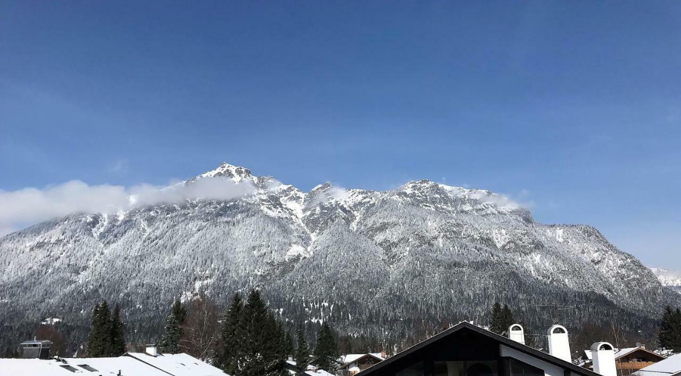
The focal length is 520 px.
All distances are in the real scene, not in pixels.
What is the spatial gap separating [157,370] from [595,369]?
34849mm

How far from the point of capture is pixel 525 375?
64.7 feet

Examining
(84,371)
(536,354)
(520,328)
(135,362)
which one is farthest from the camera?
(135,362)

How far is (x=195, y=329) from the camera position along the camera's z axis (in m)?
79.2

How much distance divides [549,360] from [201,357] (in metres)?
64.0

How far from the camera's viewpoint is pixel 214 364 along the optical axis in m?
72.7

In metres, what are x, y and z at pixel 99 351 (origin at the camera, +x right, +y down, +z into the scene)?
(-34.22, 23.21, 73.44)

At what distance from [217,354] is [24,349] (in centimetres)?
3803

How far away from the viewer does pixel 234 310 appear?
71500 mm

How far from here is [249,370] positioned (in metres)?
57.4

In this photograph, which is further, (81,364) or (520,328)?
(81,364)

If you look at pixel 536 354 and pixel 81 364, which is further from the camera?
pixel 81 364

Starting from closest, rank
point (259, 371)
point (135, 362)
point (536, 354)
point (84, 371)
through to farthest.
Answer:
point (536, 354) → point (84, 371) → point (135, 362) → point (259, 371)

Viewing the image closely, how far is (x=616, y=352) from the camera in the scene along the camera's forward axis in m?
76.4

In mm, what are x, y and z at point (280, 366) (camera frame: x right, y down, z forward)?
(-7140, 21074, 61094)

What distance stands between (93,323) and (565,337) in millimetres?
70205

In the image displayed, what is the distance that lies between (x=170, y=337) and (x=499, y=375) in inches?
2700

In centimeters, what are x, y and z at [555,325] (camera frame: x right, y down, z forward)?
(1039, 665, 2502)

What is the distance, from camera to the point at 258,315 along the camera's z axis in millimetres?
61594

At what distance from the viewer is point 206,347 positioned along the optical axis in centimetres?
7562

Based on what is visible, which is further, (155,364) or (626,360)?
(626,360)

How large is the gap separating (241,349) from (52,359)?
24.9 metres

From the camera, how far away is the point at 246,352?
58281 millimetres
